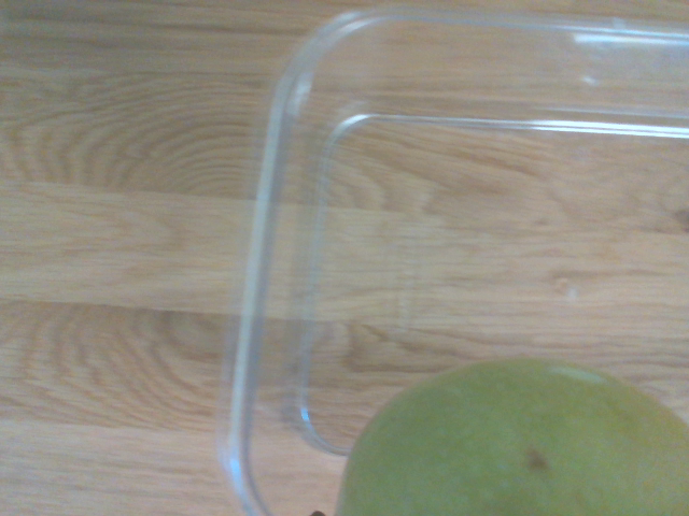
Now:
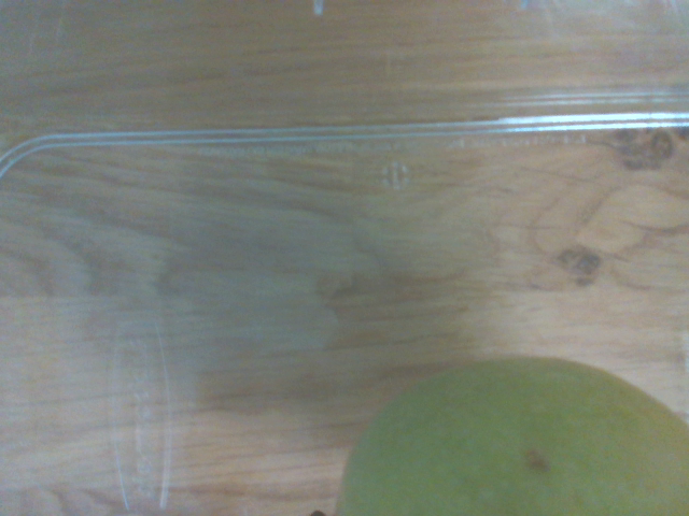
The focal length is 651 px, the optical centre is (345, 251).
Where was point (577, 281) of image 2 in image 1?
[685, 229]
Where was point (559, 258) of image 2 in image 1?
[676, 214]
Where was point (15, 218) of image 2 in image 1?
[345, 159]
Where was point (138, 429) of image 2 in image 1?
[403, 294]
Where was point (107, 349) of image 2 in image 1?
[390, 244]
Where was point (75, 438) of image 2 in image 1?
[365, 295]
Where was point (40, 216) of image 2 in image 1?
[360, 159]
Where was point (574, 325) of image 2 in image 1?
[681, 259]
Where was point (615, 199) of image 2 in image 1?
out of view
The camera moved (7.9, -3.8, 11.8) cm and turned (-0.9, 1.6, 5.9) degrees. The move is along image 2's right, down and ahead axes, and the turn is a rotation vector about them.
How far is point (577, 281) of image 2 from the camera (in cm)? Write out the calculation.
In image 1: (685, 229)
Lens distortion: small
Without the rotation = (685, 229) rotated by (0.9, -1.6, -5.9) degrees = (658, 186)
Parallax in y = 186 - 281 = -95 px
Pixels from centre = 186 - 251 = -65 px
Depth = (focal length * move down - pixels from centre * move ahead) / parallax = (651 * (-3.8) - (-65) * 11.8) / (-95) = (-2473.8 - (-767)) / (-95) = -1706.8 / (-95) = 18.0 cm
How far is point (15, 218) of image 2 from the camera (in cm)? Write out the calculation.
In image 1: (345, 159)
Lens distortion: small
Without the rotation = (345, 159) rotated by (0.9, -1.6, -5.9) degrees = (317, 150)
Parallax in x = 317 - 15 = 302 px
Pixels from centre = 317 - 345 = -28 px
Depth = (focal length * move right - pixels from centre * move ahead) / parallax = (651 * 7.9 - (-28) * 11.8) / 302 = (5142.9 - (-330.4)) / 302 = 5473.3 / 302 = 18.1 cm
